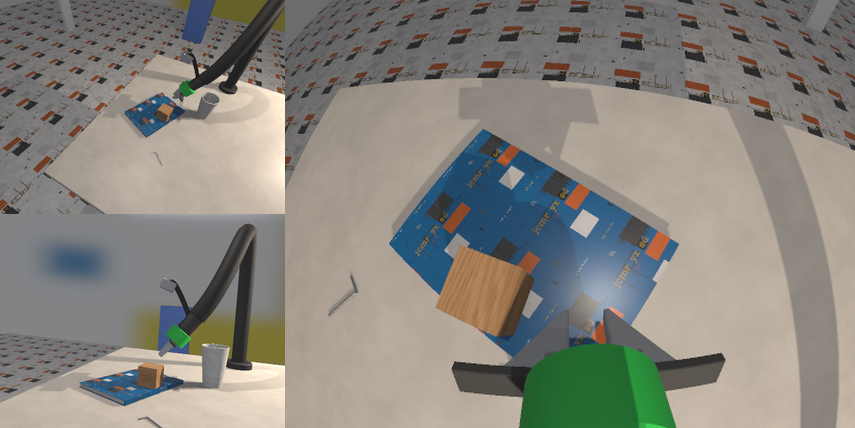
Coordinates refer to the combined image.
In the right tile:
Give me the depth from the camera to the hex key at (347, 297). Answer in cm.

Approximately 23.6 centimeters

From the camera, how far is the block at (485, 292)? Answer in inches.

Approximately 7.1 inches

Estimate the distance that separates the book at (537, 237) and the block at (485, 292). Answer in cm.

Approximately 7.5 centimeters

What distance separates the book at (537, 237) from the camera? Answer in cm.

Approximately 24.2 centimeters

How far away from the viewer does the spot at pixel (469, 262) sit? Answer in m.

Approximately 0.188 meters

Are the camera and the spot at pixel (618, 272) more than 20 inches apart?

No

